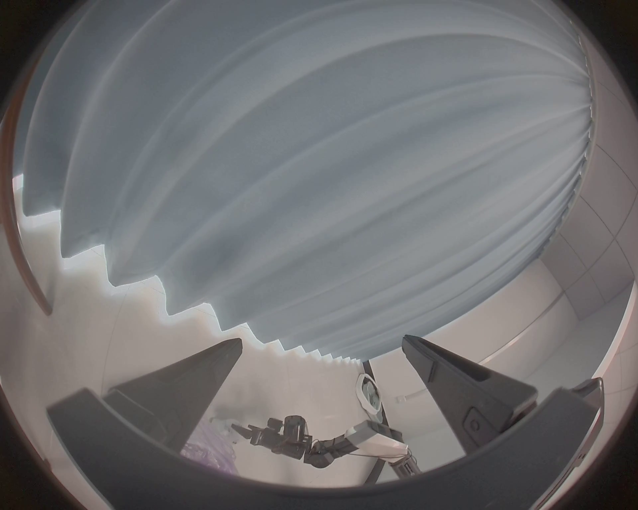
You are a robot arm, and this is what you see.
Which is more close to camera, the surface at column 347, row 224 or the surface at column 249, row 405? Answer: the surface at column 347, row 224
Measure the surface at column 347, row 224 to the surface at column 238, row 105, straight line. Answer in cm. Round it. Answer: 32 cm
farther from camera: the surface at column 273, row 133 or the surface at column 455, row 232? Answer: the surface at column 455, row 232
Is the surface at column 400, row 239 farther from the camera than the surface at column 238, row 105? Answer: yes
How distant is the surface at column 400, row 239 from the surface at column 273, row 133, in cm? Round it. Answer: 36 cm
